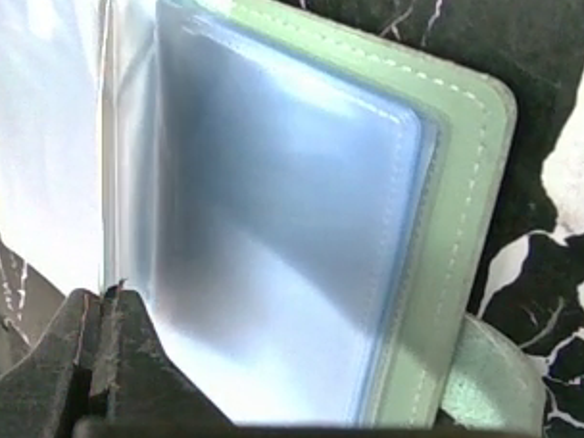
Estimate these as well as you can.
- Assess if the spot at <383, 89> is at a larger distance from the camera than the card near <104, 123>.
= No.
